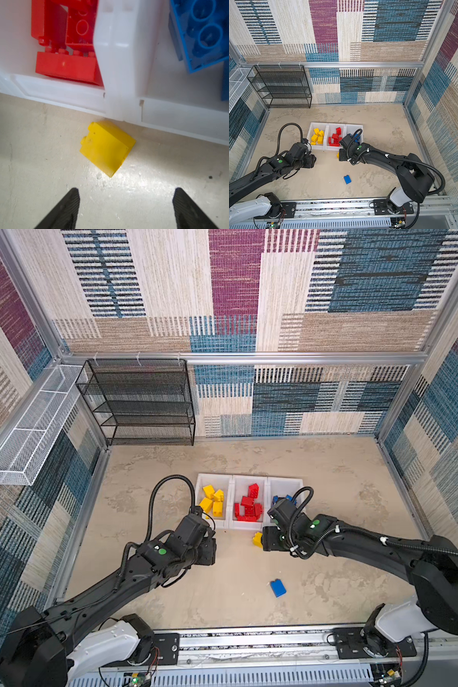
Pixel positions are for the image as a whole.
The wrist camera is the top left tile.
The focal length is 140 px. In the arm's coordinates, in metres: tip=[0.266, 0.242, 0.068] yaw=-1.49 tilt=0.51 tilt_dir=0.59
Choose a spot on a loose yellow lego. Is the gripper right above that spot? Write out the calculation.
Loose yellow lego: pixel (106, 147)
Spot straight below the gripper: (140, 169)
Offset right in the picture ≈ -0.025 m
Offset up in the picture ≈ 0.027 m
Picture right, in the arm's axes = (cos(yaw), sin(yaw)) = (cos(-1.49), sin(-1.49)) = (0.081, -0.997)
Picture up, in the arm's axes = (-sin(yaw), cos(yaw)) = (0.997, 0.081)
Move = offset right × picture right + offset up × picture up = -0.025 × (0.081, -0.997) + 0.027 × (0.997, 0.081) = (0.025, 0.027) m
New position = tip + move = (0.266, 0.242) + (0.025, 0.027) = (0.291, 0.269) m
Length of the move = √(0.025² + 0.027²) = 0.037 m
Lined up (within 0.02 m)? 0.037 ≥ 0.02, so no
